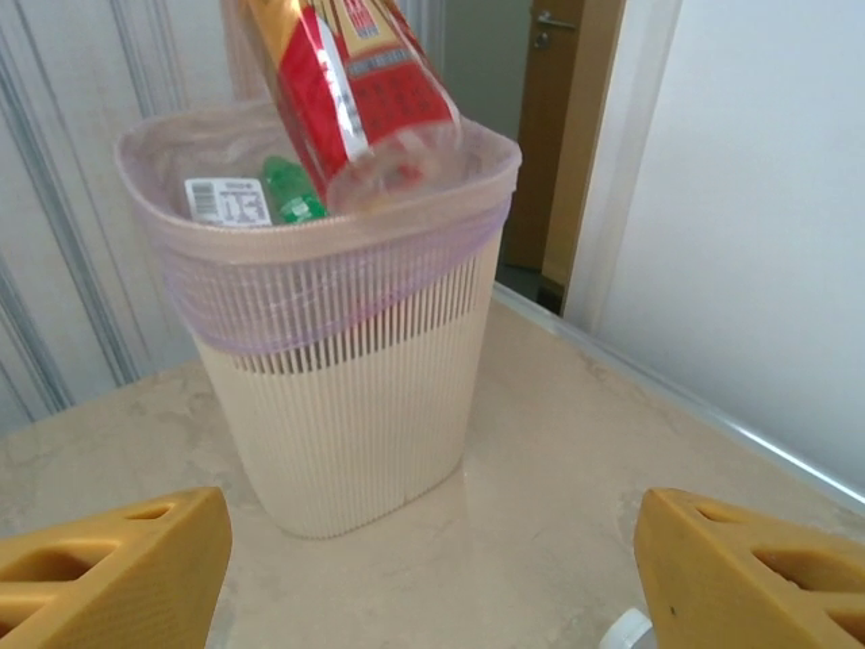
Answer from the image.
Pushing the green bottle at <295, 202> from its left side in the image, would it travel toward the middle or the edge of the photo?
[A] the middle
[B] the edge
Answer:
[A] the middle
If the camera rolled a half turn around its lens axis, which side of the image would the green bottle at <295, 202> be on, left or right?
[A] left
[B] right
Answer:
[B] right
